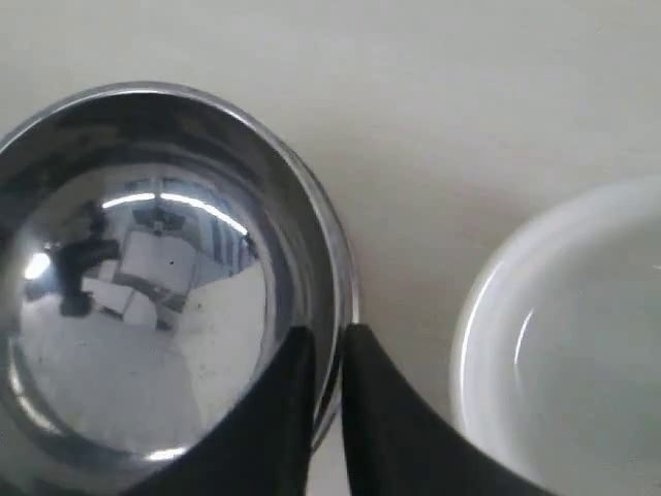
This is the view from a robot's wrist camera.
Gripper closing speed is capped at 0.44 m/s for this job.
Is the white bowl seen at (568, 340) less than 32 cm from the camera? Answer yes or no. Yes
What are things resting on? They are resting on a plain, pale surface.
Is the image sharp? No, it's a bit blurry
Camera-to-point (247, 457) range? 6.7 cm
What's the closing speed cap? 0.44 m/s
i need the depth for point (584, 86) 21.0 cm
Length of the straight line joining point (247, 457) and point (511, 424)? 15.8 cm
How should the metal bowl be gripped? Pinch it gently by the rim and keep it level.
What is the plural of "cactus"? Cacti or cactuses
